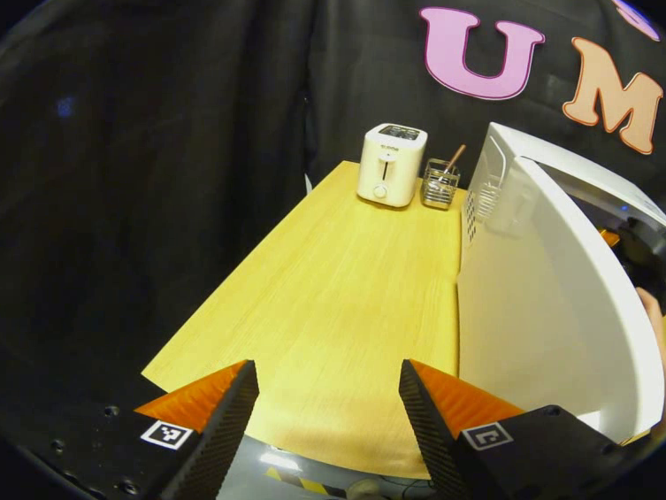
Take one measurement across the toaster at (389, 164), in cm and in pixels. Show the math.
Physical size: about 12.6 cm
Edge pixels: (360, 157), (419, 171)
Apparent size = sqrt((419 - 360)^2 + (171 - 157)^2) = 61 px
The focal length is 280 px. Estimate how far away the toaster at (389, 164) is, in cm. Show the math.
Depth = focal length * physical size / apparent size = 280 * 12.6 / 61 = 57.8 cm
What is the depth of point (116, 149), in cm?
30.7
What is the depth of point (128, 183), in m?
0.353
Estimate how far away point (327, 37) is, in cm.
57.8
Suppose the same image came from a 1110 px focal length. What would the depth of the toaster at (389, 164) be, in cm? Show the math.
Depth = focal length * physical size / apparent size = 1110 * 12.6 / 61 = 229.3 cm
